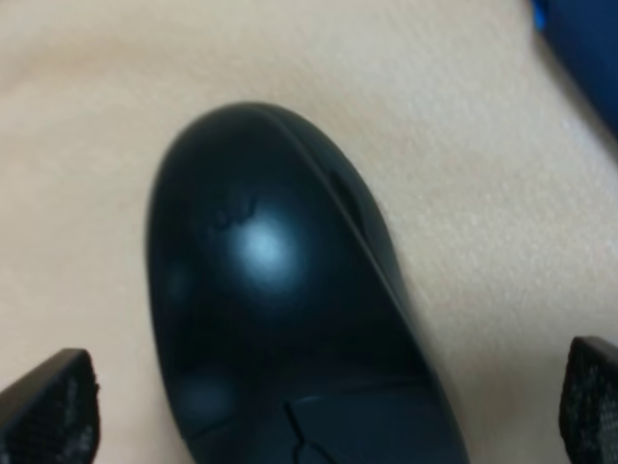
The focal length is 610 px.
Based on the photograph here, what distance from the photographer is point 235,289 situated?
0.118 m

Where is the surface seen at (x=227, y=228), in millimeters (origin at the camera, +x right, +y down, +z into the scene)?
(-16, -1, 119)

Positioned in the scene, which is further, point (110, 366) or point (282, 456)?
point (110, 366)

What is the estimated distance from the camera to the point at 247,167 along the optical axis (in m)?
0.122

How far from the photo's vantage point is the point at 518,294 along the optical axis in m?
0.146

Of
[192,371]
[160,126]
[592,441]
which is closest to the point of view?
[592,441]

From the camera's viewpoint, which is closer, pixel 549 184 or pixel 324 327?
pixel 324 327

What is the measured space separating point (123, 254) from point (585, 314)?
0.370 ft

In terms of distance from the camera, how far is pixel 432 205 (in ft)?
0.466

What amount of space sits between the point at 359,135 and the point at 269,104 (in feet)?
0.070

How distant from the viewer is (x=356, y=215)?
126mm

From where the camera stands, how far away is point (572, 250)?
14.2 cm

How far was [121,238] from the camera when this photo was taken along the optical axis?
0.151 m

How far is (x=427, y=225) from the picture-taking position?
0.144 metres

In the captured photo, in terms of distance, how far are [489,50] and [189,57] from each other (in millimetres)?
66

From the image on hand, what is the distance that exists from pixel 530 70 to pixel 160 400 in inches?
4.75

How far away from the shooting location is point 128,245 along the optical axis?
0.152 m

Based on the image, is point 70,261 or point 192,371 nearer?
point 192,371

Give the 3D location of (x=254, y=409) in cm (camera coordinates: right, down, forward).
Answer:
(-1.1, 3.6, 12.3)

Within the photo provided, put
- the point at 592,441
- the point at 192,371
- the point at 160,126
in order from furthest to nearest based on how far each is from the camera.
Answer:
the point at 160,126
the point at 192,371
the point at 592,441

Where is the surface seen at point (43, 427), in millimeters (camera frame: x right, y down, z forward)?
(-39, 29, 91)

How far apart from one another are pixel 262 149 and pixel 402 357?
50 millimetres

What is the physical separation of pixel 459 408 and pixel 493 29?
0.092 meters
